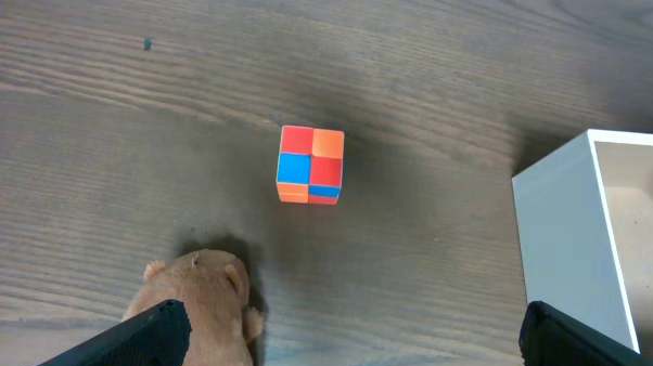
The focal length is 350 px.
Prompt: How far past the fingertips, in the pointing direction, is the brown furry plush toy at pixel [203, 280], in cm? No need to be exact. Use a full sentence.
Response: Looking down the gripper's axis, the fingertips are behind the brown furry plush toy at pixel [203, 280] by 10 centimeters.

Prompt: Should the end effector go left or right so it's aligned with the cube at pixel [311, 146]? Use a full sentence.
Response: Aligning the TCP with the cube at pixel [311, 146] requires a shift to the left.

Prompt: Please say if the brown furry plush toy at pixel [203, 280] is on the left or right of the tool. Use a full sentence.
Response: To reach the brown furry plush toy at pixel [203, 280], the hand has to go left.

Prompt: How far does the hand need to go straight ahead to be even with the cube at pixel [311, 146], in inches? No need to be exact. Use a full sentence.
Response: In the pointing direction, the distance still to close between the jaws and the cube at pixel [311, 146] is 8 inches.

